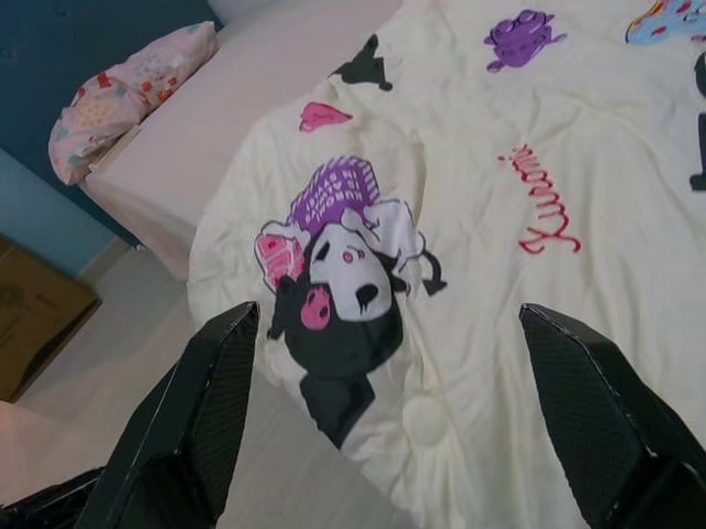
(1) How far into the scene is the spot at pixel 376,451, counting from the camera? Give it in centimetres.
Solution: 34.0
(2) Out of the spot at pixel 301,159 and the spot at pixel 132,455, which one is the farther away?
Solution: spot at pixel 301,159
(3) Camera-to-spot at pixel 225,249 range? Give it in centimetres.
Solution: 55.6
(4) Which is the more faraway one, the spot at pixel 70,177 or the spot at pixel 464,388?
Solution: spot at pixel 70,177
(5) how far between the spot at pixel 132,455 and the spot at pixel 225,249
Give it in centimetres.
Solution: 50.5
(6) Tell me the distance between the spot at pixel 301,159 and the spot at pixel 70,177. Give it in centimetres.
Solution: 101.3
